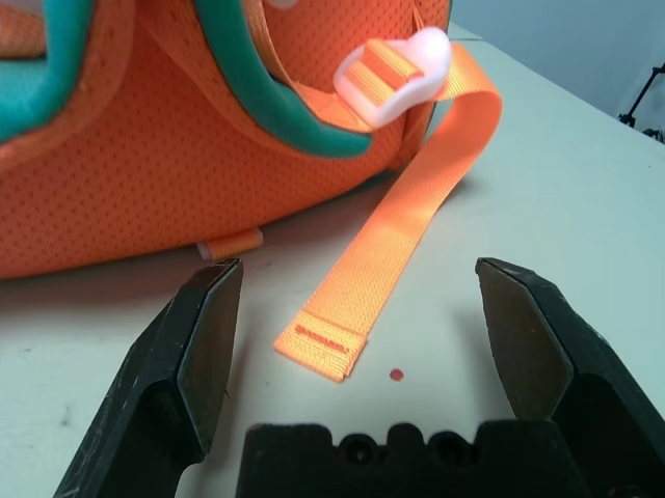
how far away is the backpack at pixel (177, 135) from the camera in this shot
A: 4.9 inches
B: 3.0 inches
A

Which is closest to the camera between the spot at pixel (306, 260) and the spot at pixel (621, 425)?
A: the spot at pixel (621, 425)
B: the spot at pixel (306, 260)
A

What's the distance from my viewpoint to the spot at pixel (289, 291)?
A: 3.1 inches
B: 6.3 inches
B

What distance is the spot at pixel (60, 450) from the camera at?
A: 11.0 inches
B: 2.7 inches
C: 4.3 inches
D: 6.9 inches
C

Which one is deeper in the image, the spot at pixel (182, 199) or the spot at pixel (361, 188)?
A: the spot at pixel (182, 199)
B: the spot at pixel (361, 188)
B

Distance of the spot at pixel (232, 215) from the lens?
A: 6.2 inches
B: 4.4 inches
A

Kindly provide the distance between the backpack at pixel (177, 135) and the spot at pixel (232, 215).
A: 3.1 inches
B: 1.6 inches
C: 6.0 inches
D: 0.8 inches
B

